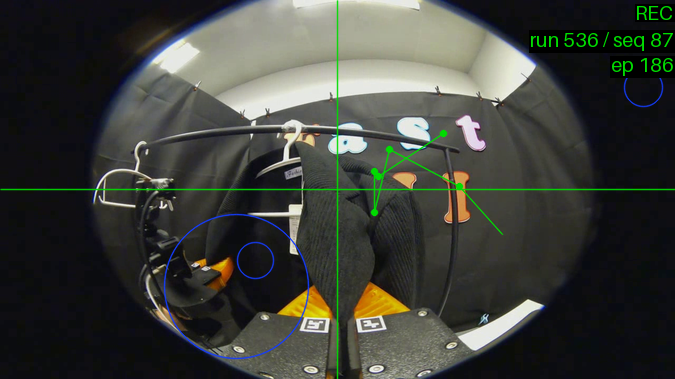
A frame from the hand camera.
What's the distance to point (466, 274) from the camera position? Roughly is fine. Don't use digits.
Six hundred twenty-seven millimetres
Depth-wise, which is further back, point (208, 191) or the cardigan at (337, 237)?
Point (208, 191)
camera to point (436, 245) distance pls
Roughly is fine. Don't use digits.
Seven hundred twenty-two millimetres
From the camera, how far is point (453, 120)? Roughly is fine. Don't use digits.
Seven hundred forty-one millimetres
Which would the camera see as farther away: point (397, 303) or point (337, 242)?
Point (337, 242)
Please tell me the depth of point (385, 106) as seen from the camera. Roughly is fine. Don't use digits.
Nine hundred four millimetres
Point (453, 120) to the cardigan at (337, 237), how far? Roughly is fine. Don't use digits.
One thousand sixty-five millimetres
